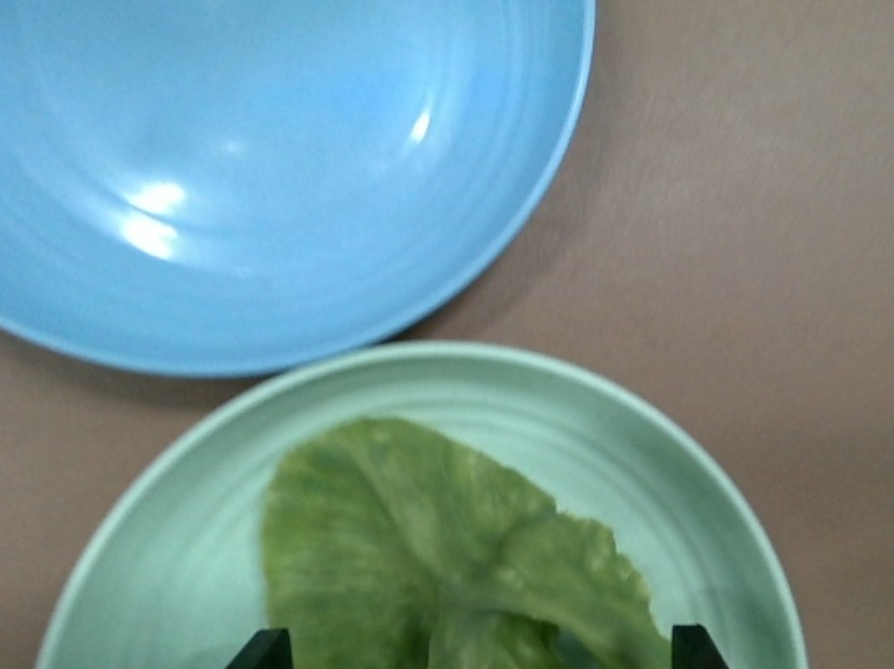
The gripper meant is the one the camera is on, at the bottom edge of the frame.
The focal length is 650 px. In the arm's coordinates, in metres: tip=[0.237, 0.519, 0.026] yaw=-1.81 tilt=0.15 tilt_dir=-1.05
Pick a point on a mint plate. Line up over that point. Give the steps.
Mint plate: at (173, 550)
Spot straight below the gripper: (484, 636)
Offset right in the picture ≈ -0.081 m
Offset up in the picture ≈ 0.021 m
Picture right, in the arm's axes = (cos(yaw), sin(yaw)) = (cos(-1.81), sin(-1.81)) = (-0.237, -0.972)
Picture up, in the arm's axes = (-sin(yaw), cos(yaw)) = (0.972, -0.237)
Move = offset right × picture right + offset up × picture up = -0.081 × (-0.237, -0.972) + 0.021 × (0.972, -0.237) = (0.040, 0.074) m
New position = tip + move = (0.237, 0.519) + (0.040, 0.074) = (0.277, 0.593) m
Length of the move = √(0.040² + 0.074²) = 0.084 m
Lined up before the move (within 0.02 m)? 0.084 ≥ 0.02, so no
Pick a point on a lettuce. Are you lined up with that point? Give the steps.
Lettuce: at (440, 583)
Spot straight below the gripper: (484, 636)
Offset right in the picture ≈ -0.011 m
Offset up in the picture ≈ 0.012 m
Picture right, in the arm's axes = (cos(yaw), sin(yaw)) = (cos(-1.81), sin(-1.81)) = (-0.237, -0.972)
Picture up, in the arm's axes = (-sin(yaw), cos(yaw)) = (0.972, -0.237)
Move = offset right × picture right + offset up × picture up = -0.011 × (-0.237, -0.972) + 0.012 × (0.972, -0.237) = (0.014, 0.008) m
New position = tip + move = (0.237, 0.519) + (0.014, 0.008) = (0.251, 0.527) m
Length of the move = √(0.014² + 0.008²) = 0.016 m
Lined up (within 0.02 m)? 0.016 < 0.02, so yes
